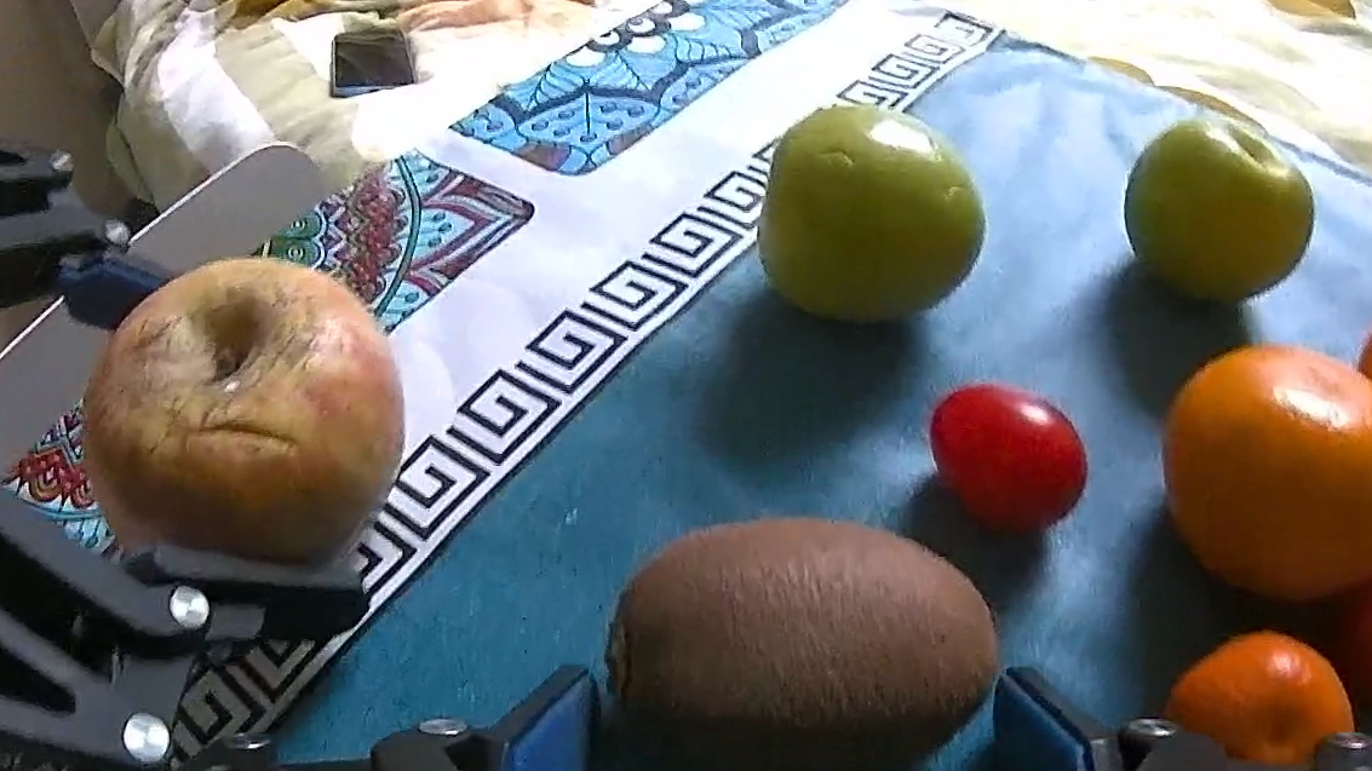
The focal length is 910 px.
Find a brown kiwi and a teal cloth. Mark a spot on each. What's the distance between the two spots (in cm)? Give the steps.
Brown kiwi: pixel (804, 646), depth ≈ 13.6 cm
Teal cloth: pixel (562, 574), depth ≈ 18.3 cm
Gap in the image plane ≈ 5.0 cm
Depth gap = 18.3 − 13.6 = 4.7 cm
Distance = √(gap in the image plane² + depth gap²) = √(5.0² + 4.7²) = 6.9 cm
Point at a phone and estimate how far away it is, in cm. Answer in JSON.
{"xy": [374, 62], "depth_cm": 70.7}
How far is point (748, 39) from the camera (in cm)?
32.3
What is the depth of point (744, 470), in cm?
19.9
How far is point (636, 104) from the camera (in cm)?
29.1
